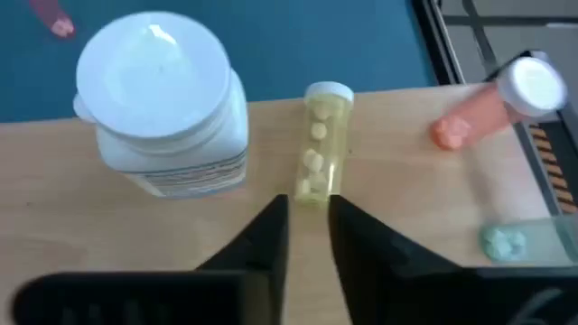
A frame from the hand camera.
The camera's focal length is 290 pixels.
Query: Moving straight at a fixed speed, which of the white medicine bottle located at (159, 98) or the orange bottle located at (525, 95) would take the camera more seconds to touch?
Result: The orange bottle.
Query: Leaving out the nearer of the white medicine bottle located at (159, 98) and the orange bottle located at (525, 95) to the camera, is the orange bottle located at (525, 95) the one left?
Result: Yes.
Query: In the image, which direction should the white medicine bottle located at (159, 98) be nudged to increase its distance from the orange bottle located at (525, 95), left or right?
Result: Left.
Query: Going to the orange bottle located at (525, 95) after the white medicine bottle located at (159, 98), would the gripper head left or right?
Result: Right.
